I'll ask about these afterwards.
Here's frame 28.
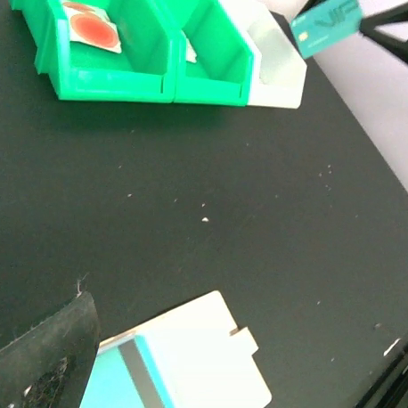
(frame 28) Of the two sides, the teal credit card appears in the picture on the right.
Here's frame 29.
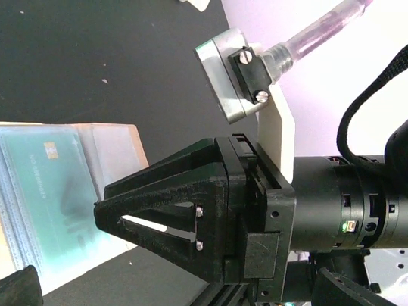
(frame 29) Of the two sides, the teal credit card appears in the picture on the left.
